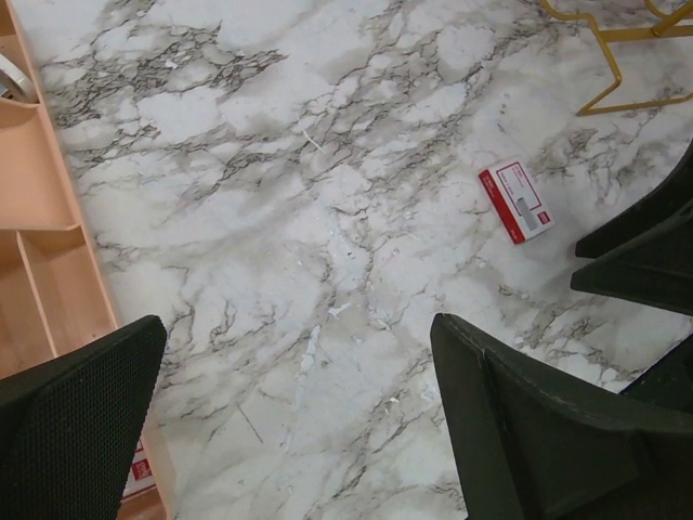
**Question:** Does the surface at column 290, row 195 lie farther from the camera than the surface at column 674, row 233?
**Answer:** Yes.

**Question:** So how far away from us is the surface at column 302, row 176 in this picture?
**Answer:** 361 mm.

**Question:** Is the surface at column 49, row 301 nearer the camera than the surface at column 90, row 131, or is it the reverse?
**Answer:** The surface at column 49, row 301.

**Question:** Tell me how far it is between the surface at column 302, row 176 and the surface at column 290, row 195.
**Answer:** 19 mm.

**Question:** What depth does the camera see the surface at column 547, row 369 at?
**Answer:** 100 mm.

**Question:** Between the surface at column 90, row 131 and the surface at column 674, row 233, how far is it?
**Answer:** 386 mm.

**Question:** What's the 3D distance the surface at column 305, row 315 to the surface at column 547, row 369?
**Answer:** 247 mm.

